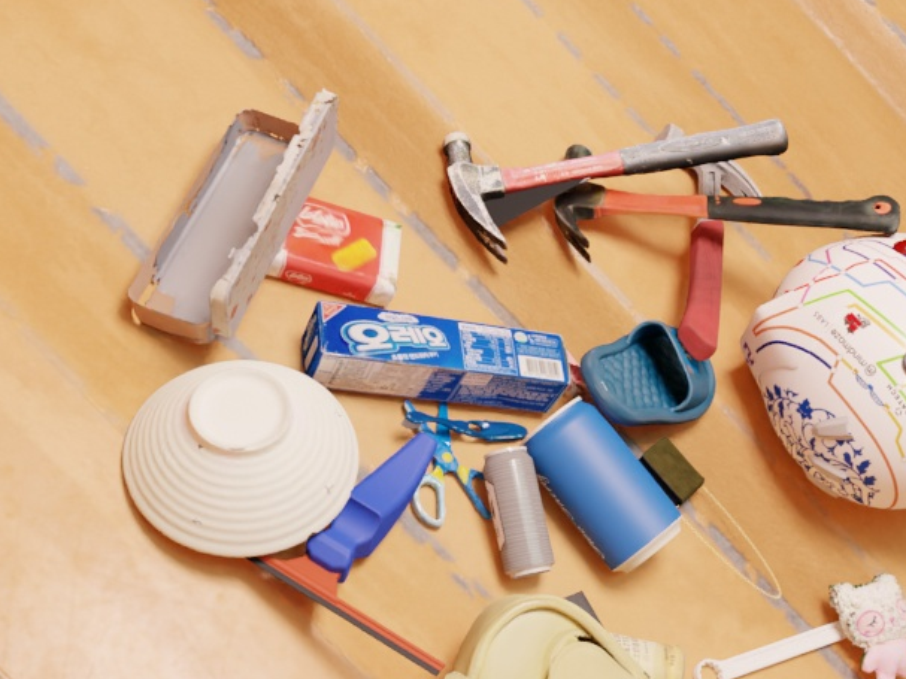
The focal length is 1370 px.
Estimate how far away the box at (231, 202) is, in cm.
109.6
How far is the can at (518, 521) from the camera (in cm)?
115.6
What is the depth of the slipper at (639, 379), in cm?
126.3
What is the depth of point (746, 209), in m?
1.296
